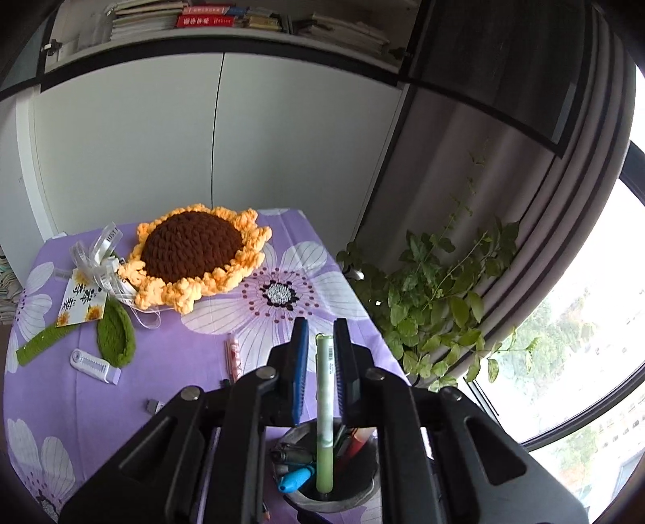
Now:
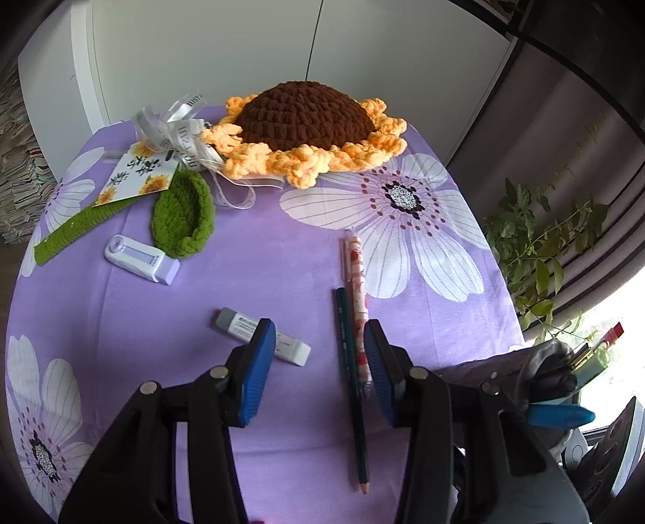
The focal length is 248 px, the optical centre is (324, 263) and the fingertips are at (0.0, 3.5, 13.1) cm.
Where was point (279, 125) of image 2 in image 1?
[166, 263]
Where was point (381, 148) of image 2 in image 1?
[243, 265]
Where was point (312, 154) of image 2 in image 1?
[187, 287]
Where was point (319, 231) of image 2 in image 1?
[209, 337]
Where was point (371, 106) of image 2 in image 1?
[244, 218]
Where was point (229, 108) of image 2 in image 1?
[139, 235]
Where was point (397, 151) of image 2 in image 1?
[256, 265]
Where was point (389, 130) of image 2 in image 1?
[253, 244]
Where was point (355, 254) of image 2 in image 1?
[233, 353]
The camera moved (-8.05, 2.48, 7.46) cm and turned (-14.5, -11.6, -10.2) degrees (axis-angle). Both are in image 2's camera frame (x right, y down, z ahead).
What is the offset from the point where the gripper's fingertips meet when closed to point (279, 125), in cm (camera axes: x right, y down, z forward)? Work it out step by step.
In image 1: (166, 263)
Lens distortion: too large to triangulate
Depth by eye ≈ 17.8 cm
Right of the camera ≈ -3.6 cm
Down from the camera ≈ -11.2 cm
Offset = (right, down, depth) − fingertips = (-3.6, -11.2, 17.8) − (0.0, 3.5, 13.1) = (-3.6, -14.7, 4.7) cm
Between the fingers? no
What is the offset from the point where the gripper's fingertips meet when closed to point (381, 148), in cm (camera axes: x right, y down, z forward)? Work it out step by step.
In image 1: (243, 265)
Lens distortion: too large to triangulate
Depth by eye ≈ 20.4 cm
Right of the camera ≈ 5.2 cm
Down from the camera ≈ -10.4 cm
Offset = (right, down, depth) − fingertips = (5.2, -10.4, 20.4) − (0.0, 3.5, 13.1) = (5.2, -13.9, 7.3) cm
Between the fingers? no
